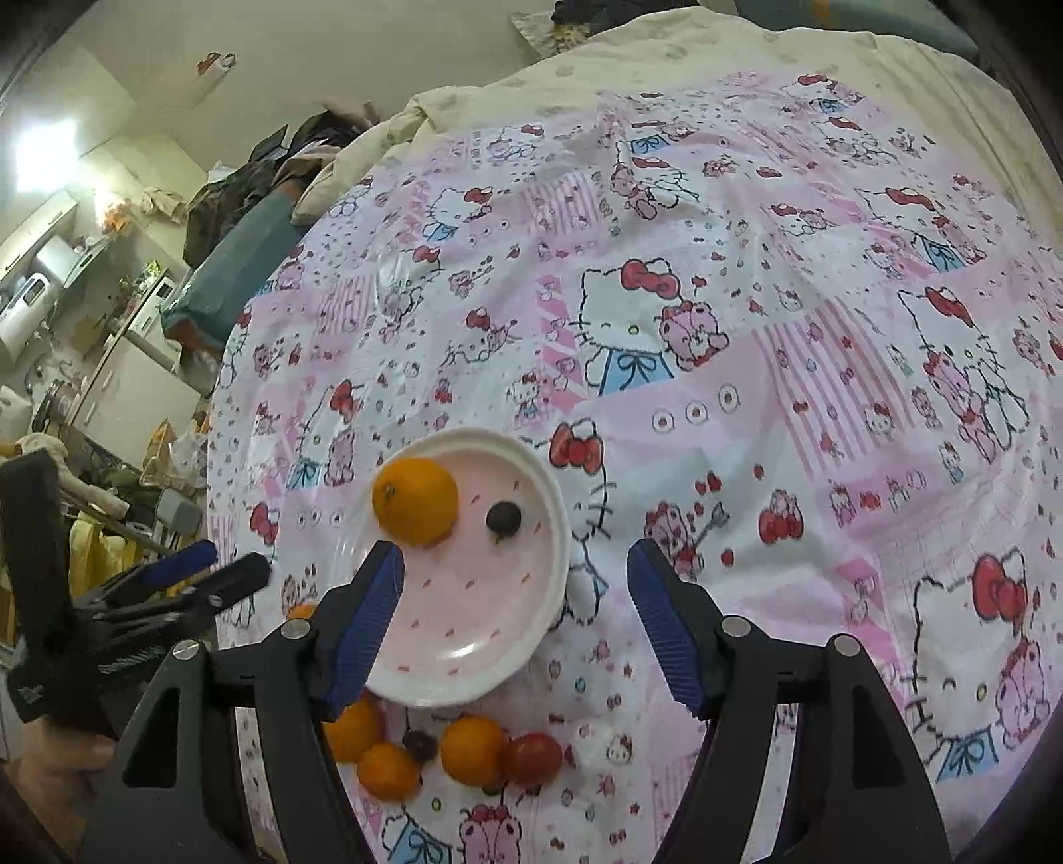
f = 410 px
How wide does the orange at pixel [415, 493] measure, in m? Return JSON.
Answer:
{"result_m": 0.062}
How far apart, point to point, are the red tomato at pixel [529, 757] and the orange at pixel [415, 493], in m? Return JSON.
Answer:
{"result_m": 0.182}
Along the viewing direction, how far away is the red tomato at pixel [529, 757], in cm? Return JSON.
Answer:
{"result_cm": 17.0}
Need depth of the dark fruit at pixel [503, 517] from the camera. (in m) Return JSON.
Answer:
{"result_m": 0.266}
